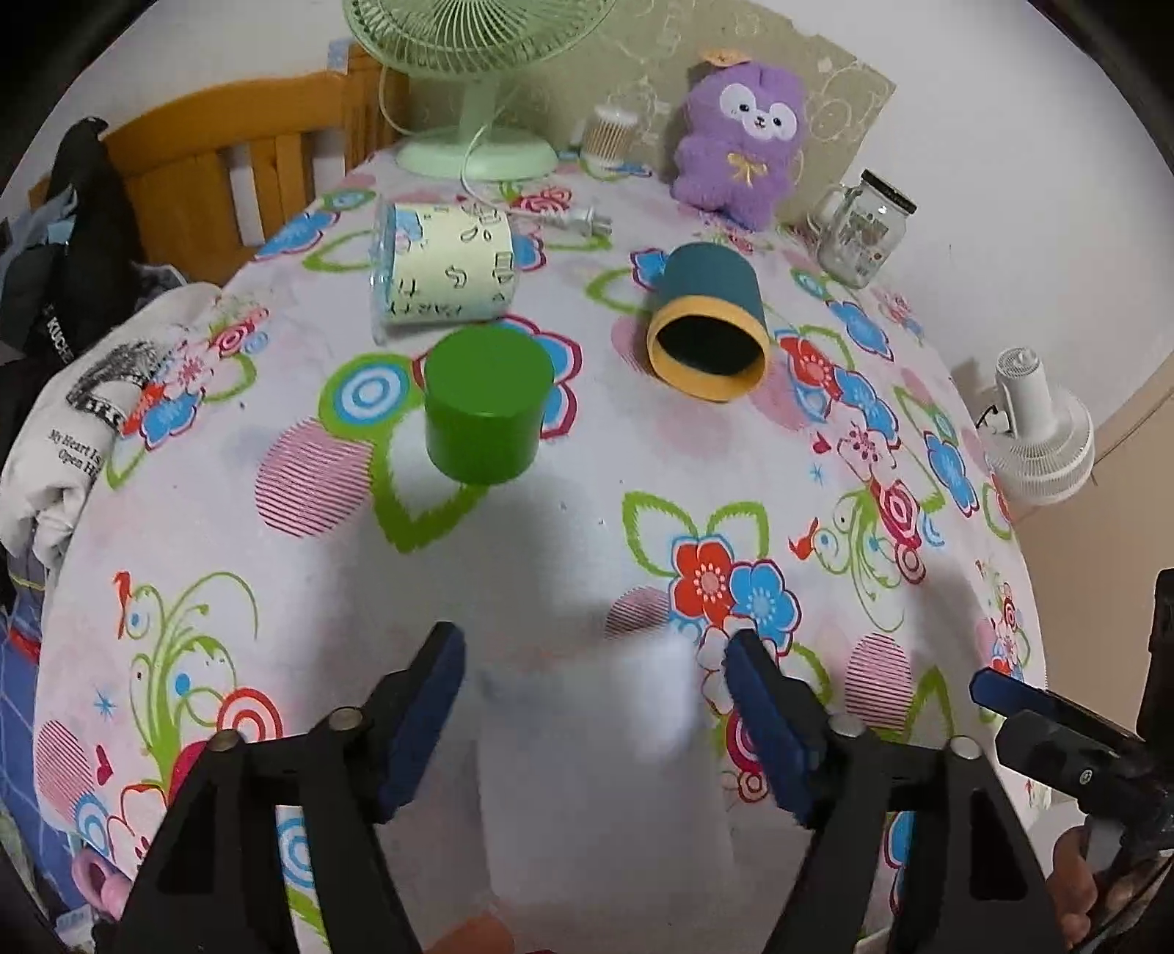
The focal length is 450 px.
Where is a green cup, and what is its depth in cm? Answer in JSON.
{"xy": [485, 402], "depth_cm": 15.4}
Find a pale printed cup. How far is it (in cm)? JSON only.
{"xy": [439, 273], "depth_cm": 18.2}
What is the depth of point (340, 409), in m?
0.188
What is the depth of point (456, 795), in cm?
13.0
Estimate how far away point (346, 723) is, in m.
0.070
